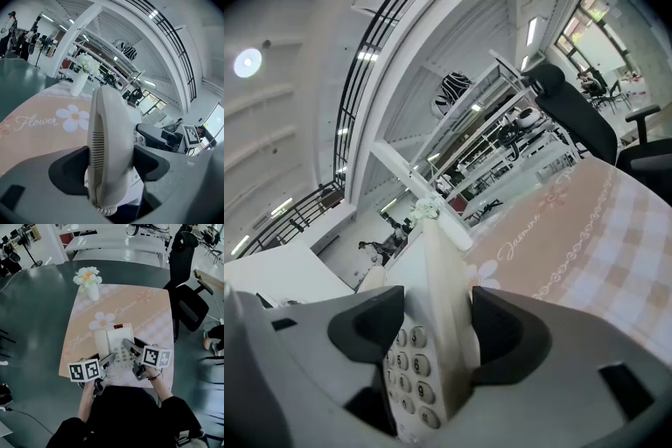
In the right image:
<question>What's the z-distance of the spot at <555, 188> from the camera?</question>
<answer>33.9 cm</answer>
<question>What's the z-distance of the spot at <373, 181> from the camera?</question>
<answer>353.0 cm</answer>
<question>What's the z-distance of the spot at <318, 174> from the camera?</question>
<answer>361.1 cm</answer>
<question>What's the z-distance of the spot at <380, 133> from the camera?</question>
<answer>174.5 cm</answer>
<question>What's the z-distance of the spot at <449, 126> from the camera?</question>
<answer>169.8 cm</answer>
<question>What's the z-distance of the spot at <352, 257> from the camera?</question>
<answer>379.4 cm</answer>
